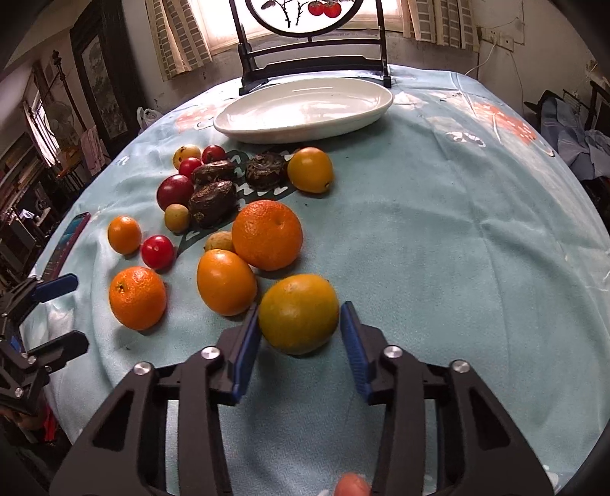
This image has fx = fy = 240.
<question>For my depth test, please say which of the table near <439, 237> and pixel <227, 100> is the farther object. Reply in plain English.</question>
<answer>That would be pixel <227, 100>.</answer>
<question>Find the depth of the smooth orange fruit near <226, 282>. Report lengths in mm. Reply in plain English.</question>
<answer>Roughly 119 mm.</answer>
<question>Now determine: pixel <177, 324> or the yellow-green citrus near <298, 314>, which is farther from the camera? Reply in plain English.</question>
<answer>Pixel <177, 324>, it's more distant.</answer>
